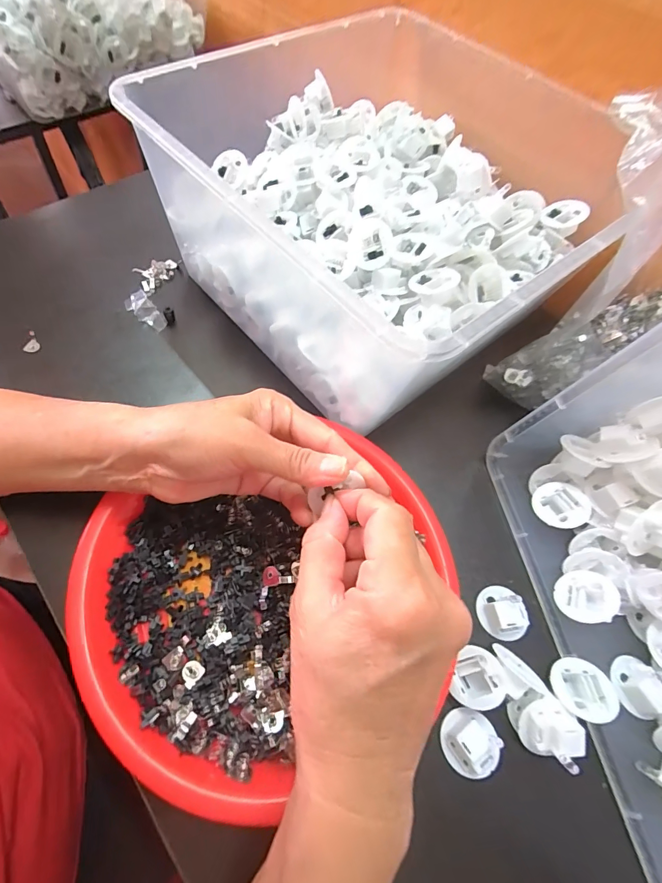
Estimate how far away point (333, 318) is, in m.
0.274
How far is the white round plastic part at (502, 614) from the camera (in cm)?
26.1
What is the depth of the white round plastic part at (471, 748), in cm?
22.7
